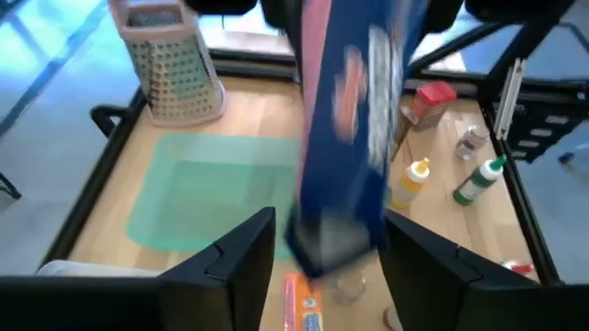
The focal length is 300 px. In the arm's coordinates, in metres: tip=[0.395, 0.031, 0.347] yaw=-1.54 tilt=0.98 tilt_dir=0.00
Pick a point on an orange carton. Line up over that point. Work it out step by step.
Orange carton: pixel (301, 313)
Going straight down, the gripper lands at: (324, 220)
Gap right in the image ≈ 0.005 m, after correcting for the viewing angle (in raw pixels, the point is left of the landing spot)
Gap up in the image ≈ 0.009 m, after correcting for the viewing angle (in raw pixels, the point is below the landing spot)
Image right, in the arm's axes = (cos(yaw), sin(yaw)) = (cos(-1.54), sin(-1.54)) = (0.031, -1.000)
Image up, in the arm's axes = (-sin(yaw), cos(yaw)) = (1.000, 0.031)
Move = gap right × image right + gap up × image up = 0.005 × (0.031, -1.000) + 0.009 × (1.000, 0.031) = (0.009, -0.005) m
Goal = tip + move = (0.395, 0.031) + (0.009, -0.005) = (0.404, 0.026) m
Distance to move = √(0.009² + (-0.005)²) = 0.010 m
Lined up before moving (within 0.02 m)? 0.010 < 0.02, so yes
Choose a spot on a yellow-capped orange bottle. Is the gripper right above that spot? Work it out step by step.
Yellow-capped orange bottle: pixel (416, 175)
Going straight down, the gripper lands at: (324, 220)
Gap right in the image ≈ 0.175 m
Gap up in the image ≈ 0.200 m
Image right, in the arm's axes = (cos(yaw), sin(yaw)) = (cos(-1.54), sin(-1.54)) = (0.031, -1.000)
Image up, in the arm's axes = (-sin(yaw), cos(yaw)) = (1.000, 0.031)
Move = gap right × image right + gap up × image up = 0.175 × (0.031, -1.000) + 0.200 × (1.000, 0.031) = (0.205, -0.169) m
Goal = tip + move = (0.395, 0.031) + (0.205, -0.169) = (0.600, -0.138) m
Distance to move = √(0.205² + (-0.169)²) = 0.266 m
Lined up (within 0.02 m)? 0.266 ≥ 0.02, so no
